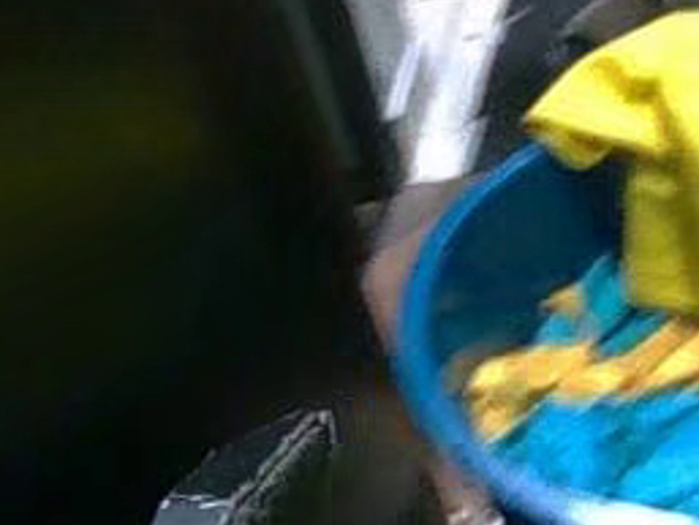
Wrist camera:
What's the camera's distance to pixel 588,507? 38.2 cm
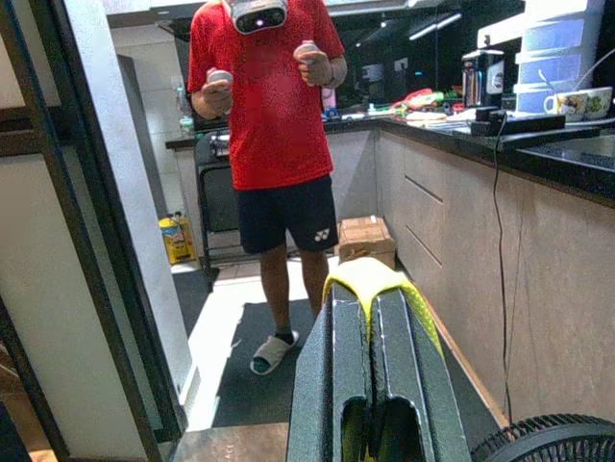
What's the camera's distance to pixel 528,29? 130.0 cm
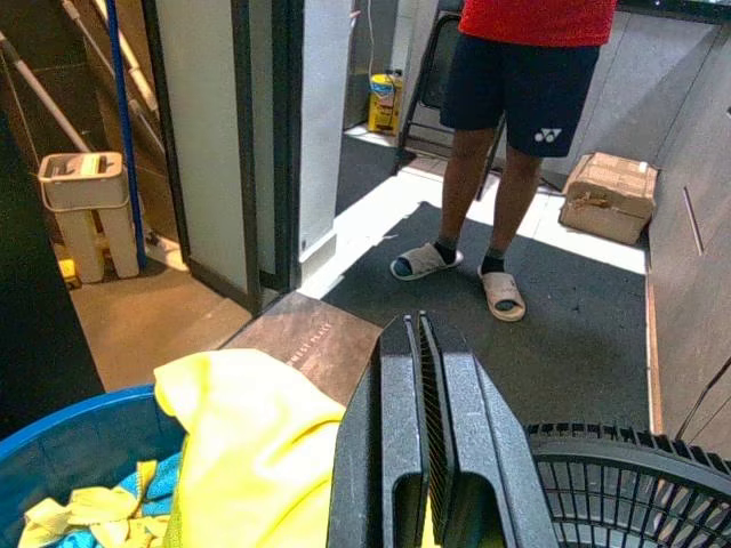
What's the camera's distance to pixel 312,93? 107.8 cm
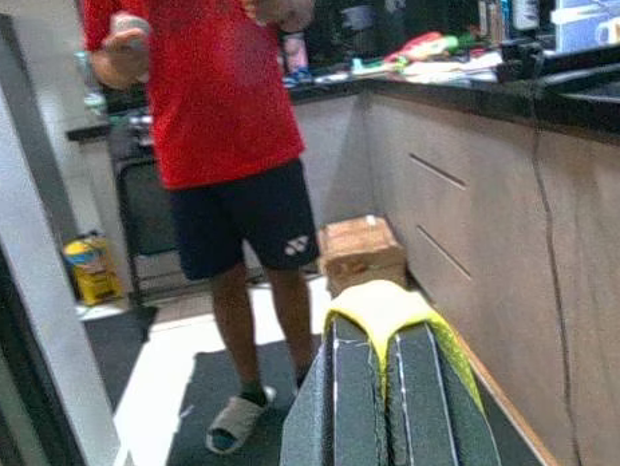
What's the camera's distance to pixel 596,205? 82.5 cm
